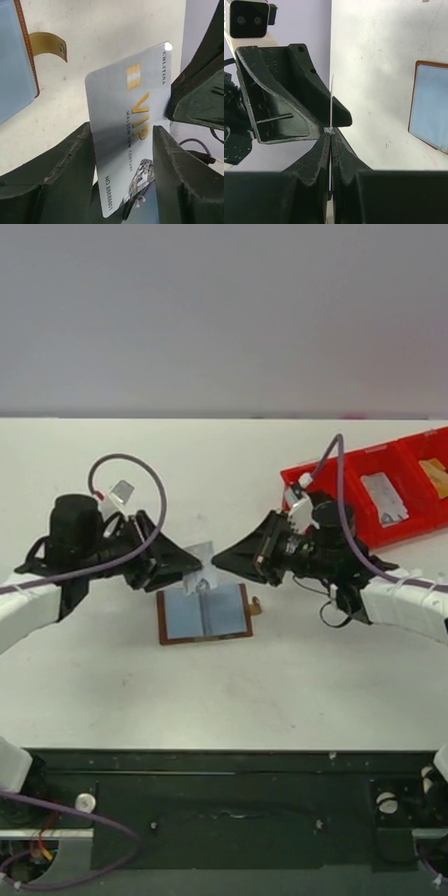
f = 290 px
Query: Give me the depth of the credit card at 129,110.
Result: Estimated at 0.14 m.
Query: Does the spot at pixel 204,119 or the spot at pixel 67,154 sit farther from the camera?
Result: Probably the spot at pixel 204,119.
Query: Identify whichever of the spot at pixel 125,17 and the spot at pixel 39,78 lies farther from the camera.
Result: The spot at pixel 125,17 lies farther out.
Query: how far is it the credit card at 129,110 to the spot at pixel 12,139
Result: Straight line: 0.18 m.
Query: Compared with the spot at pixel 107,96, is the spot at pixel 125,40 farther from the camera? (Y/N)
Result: Y
